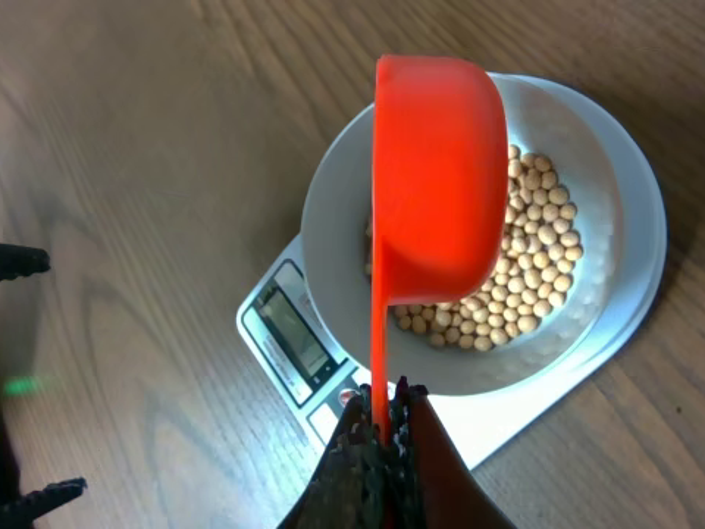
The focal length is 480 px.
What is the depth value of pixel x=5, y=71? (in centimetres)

The camera is 46.1 centimetres from pixel x=5, y=71.

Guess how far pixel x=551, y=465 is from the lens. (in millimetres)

It's roughly 222 millimetres from the lens.

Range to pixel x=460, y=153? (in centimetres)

Estimated at 9.4 centimetres.

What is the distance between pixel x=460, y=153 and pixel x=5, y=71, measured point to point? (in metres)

About 0.532 metres.

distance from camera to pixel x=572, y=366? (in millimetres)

I'd estimate 191 millimetres.

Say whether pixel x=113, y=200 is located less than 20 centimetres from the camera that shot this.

no

